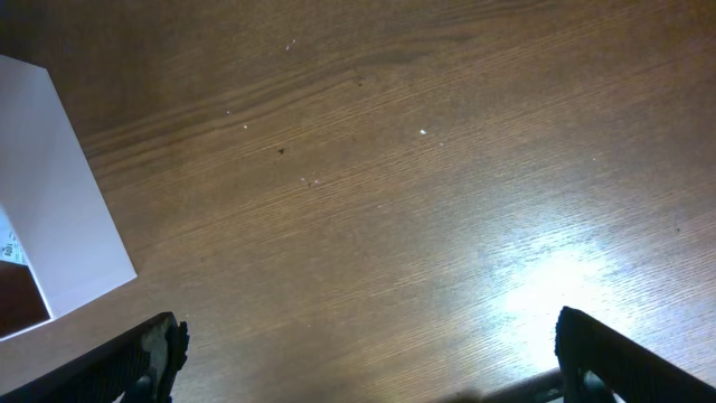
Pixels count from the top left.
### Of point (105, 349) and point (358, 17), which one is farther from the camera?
point (358, 17)

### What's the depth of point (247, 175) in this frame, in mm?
313

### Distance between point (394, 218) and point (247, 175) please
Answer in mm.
133

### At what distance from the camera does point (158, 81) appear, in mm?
304

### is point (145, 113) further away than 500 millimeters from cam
No.

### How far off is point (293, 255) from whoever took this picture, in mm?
321

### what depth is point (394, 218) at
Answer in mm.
319

